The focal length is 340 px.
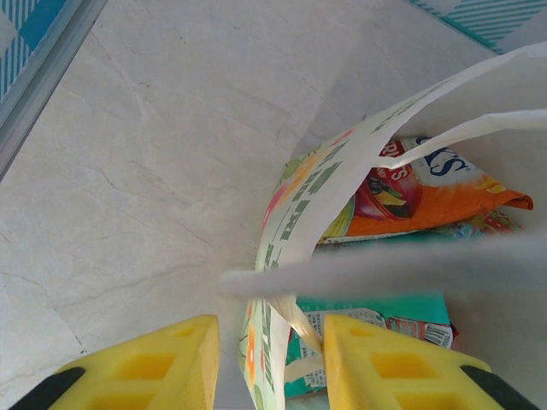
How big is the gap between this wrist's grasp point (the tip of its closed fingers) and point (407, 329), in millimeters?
134

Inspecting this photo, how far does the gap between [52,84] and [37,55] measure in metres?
0.069

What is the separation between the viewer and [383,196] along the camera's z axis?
21.1cm

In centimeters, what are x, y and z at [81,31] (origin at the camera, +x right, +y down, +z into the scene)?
(-19.8, -18.6, 35.2)

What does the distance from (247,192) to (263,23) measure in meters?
0.206

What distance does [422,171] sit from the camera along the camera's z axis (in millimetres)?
217

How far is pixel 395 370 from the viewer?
0.070 metres

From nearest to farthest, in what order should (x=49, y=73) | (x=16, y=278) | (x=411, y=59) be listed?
(x=16, y=278)
(x=49, y=73)
(x=411, y=59)

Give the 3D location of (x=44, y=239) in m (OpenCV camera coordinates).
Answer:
(-0.206, 0.031, 0.305)

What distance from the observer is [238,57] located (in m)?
0.380

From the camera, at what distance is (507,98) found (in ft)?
0.523

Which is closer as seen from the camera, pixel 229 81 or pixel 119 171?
pixel 119 171

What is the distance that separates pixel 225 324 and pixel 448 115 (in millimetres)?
264

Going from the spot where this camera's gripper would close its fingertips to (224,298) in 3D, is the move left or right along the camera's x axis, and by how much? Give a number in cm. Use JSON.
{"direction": "left", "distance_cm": 4.5}

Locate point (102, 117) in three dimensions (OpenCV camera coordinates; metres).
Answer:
(-0.166, -0.089, 0.334)

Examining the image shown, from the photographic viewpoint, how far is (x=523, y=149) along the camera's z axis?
206mm

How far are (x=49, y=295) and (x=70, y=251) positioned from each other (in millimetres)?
42

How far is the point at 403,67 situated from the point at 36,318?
49.4 centimetres

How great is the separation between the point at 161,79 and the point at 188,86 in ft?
0.092

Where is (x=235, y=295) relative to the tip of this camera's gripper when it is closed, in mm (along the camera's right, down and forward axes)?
(-34, 55, 243)

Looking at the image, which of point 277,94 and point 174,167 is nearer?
point 174,167

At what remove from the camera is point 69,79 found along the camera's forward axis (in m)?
0.332

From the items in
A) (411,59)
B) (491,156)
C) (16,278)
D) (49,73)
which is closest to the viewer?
(491,156)

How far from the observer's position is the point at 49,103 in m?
0.324

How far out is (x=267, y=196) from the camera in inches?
14.27

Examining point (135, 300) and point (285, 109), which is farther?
point (285, 109)

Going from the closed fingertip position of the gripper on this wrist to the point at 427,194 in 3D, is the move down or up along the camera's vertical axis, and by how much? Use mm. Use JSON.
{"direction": "up", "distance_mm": 42}
